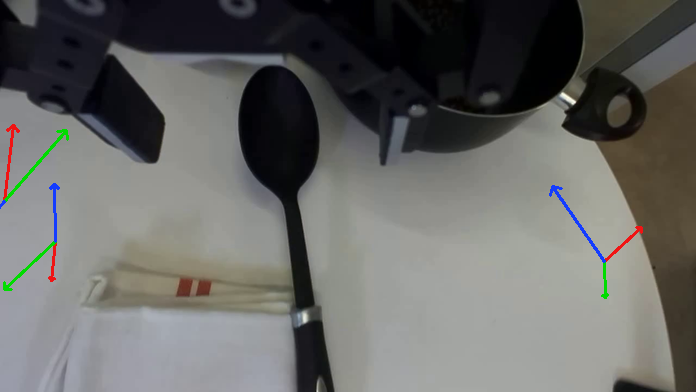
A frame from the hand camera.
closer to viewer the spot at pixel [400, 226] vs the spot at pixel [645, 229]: the spot at pixel [400, 226]
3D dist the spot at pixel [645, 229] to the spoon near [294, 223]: 144.6 centimeters
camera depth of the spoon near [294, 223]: 34.8 centimeters
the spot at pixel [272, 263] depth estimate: 34.7 centimeters
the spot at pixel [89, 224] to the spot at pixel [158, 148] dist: 21.6 centimeters
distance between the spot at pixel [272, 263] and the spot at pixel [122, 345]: 12.4 centimeters
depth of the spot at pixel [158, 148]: 16.1 centimeters
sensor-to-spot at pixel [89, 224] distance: 32.4 centimeters
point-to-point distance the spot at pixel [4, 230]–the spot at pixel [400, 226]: 32.4 centimeters
